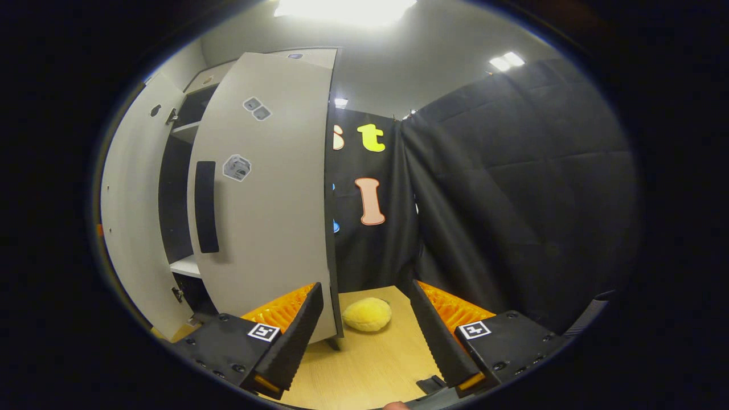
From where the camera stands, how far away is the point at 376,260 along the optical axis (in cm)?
108.6

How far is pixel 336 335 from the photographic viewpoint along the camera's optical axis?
42.4cm

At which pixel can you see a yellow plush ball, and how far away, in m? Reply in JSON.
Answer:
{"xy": [367, 315], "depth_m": 0.611}

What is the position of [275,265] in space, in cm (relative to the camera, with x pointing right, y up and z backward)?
(-16.7, -11.7, -29.7)

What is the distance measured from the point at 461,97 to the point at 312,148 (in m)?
0.881

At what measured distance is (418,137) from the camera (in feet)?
3.418

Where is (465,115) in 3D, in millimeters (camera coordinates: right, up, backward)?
(493, 524, -689)

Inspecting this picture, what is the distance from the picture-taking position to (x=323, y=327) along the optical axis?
0.389 m

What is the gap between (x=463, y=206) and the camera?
2.553ft

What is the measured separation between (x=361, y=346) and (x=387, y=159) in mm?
1165

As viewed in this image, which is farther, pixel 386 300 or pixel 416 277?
pixel 416 277

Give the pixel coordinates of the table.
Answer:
[370,364]

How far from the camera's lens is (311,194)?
0.334 m

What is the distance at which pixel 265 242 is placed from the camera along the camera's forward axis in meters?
0.281

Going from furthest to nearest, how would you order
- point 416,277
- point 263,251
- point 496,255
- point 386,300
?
point 416,277
point 386,300
point 496,255
point 263,251

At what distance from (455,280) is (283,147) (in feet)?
3.236

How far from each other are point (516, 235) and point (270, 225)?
2.610ft

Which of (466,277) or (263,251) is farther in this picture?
(466,277)

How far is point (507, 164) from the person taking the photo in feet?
1.784
